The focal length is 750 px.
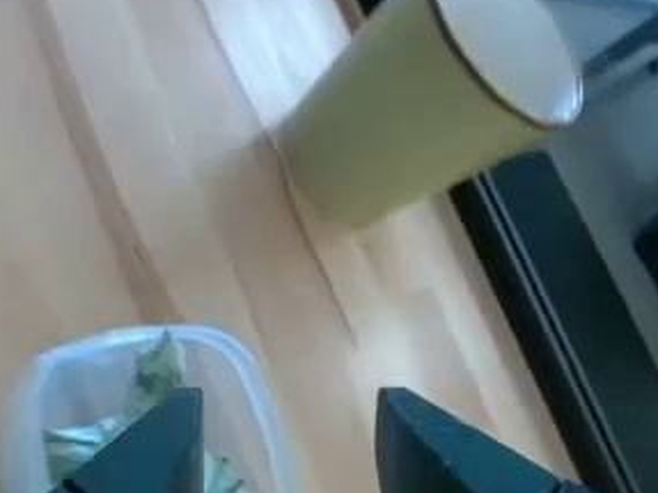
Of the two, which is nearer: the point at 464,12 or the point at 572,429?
the point at 464,12

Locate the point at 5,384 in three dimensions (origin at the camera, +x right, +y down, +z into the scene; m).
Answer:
(-0.114, 0.048, 0.249)

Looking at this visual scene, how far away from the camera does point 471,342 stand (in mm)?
428

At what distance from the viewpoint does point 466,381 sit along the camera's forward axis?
41.2cm

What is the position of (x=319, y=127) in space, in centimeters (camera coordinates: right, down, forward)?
(-0.6, -5.8, 37.4)

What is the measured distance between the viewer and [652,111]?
311.9 cm

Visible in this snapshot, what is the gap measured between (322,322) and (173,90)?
0.134 metres

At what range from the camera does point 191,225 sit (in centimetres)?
33.5

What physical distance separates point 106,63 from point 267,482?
0.211m

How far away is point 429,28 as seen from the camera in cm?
31.3

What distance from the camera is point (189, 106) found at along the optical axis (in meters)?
0.366

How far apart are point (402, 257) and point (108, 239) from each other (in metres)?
0.177

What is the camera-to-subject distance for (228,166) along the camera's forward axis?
1.202ft

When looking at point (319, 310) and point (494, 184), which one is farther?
point (494, 184)

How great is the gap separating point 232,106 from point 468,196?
0.163 meters

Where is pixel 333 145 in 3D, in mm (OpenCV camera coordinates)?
(1, -49, 370)

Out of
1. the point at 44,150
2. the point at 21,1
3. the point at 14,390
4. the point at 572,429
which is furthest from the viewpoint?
the point at 572,429

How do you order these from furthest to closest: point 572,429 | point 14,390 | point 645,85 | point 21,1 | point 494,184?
point 645,85 → point 494,184 → point 572,429 → point 21,1 → point 14,390

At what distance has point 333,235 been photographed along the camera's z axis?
393 millimetres

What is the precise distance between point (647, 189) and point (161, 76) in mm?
2749

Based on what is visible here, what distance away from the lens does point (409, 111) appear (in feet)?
1.095

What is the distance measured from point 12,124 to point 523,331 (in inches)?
12.15

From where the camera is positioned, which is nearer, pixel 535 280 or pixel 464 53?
pixel 464 53
